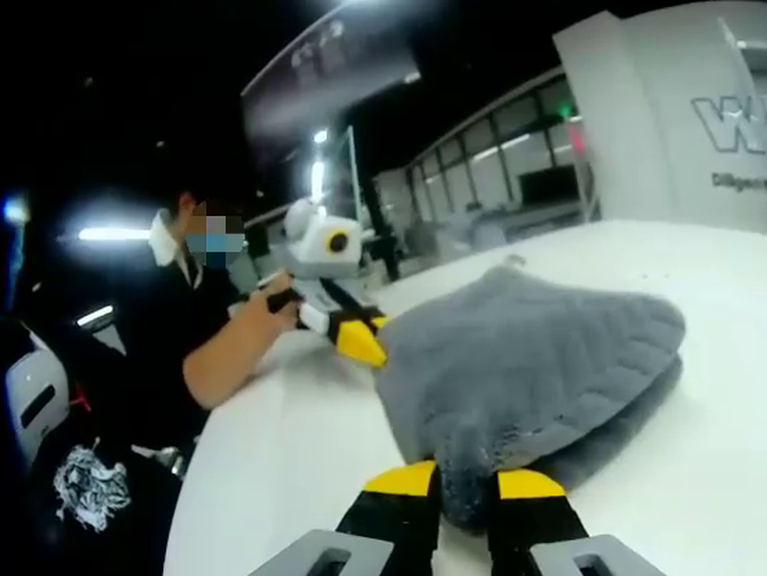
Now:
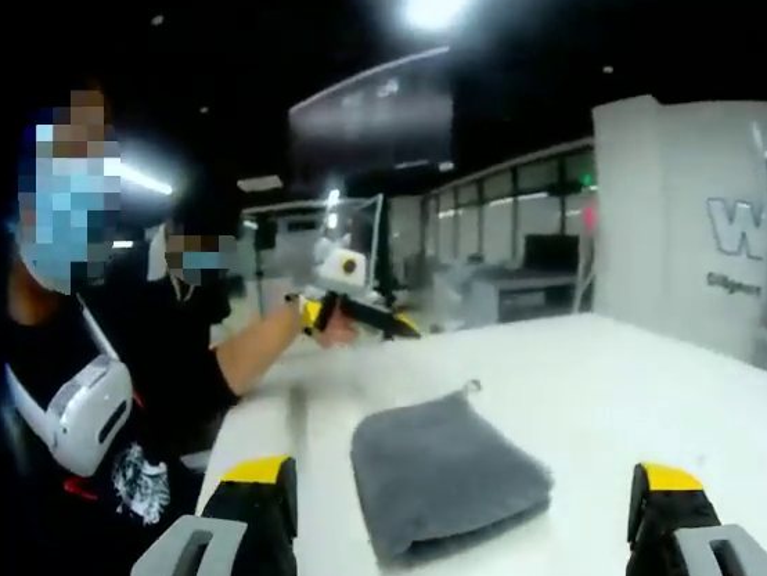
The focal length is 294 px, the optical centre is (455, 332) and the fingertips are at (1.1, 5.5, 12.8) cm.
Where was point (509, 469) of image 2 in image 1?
[620, 311]
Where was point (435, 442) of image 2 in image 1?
[492, 314]
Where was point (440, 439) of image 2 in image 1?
[500, 309]
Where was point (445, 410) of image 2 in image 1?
[492, 284]
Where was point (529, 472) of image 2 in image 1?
[652, 310]
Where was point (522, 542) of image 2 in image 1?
[673, 436]
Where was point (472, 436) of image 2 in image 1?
[543, 295]
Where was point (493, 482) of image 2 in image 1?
[609, 333]
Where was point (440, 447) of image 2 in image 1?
[503, 316]
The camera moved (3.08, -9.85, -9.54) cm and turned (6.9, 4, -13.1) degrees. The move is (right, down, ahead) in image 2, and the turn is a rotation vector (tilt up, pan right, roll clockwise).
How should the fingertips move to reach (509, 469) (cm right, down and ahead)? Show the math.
In image 1: (620, 311)
Lens distortion: too large to triangulate
Estimated depth ≈ 24.4 cm
Right of the camera ≈ 4.9 cm
Down from the camera ≈ 12.5 cm
Offset = (right, down, depth) - fingertips = (4.9, 12.5, 24.4) - (1.1, 5.5, 12.8) = (3.8, 7.0, 11.6) cm
If I closed now, would that point be between the fingertips? no
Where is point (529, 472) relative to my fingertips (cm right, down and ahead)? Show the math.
In image 1: (652, 310)
Lens distortion: too large to triangulate
Estimated depth ≈ 23.8 cm
Right of the camera ≈ 6.7 cm
Down from the camera ≈ 12.7 cm
Offset = (right, down, depth) - fingertips = (6.7, 12.7, 23.8) - (1.1, 5.5, 12.8) = (5.6, 7.2, 11.0) cm
If I closed now, would that point be between the fingertips? no
